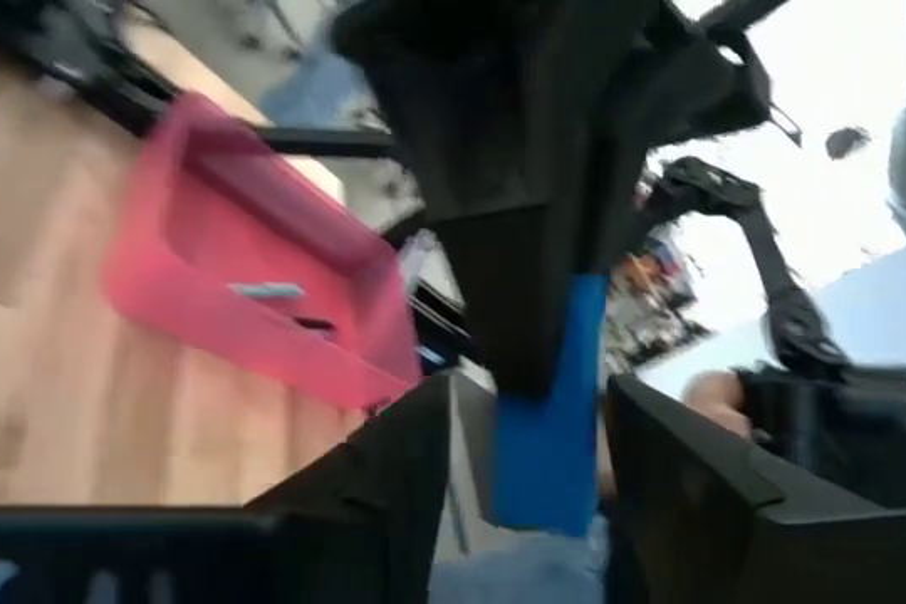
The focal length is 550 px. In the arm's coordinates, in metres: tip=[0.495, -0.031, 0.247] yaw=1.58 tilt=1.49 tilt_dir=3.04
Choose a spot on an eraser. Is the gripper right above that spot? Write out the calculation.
Eraser: pixel (547, 403)
Going straight down, the gripper lands at: (538, 402)
Gap right in the image: about 0.003 m
Gap up in the image: about 0.002 m
Image right, in the arm's axes = (cos(yaw), sin(yaw)) = (cos(1.58), sin(1.58)) = (-0.009, 1.000)
Image up, in the arm's axes = (-sin(yaw), cos(yaw)) = (-1.000, -0.009)
Move = gap right * image right + gap up * image up = 0.003 * (-0.009, 1.000) + 0.002 * (-1.000, -0.009) = (-0.002, 0.003) m
Goal = tip + move = (0.495, -0.031) + (-0.002, 0.003) = (0.493, -0.028) m
Length of the move = sqrt((-0.002)^2 + 0.003^2) = 0.004 m
Lined up (within 0.02 m)? 0.004 < 0.02, so yes
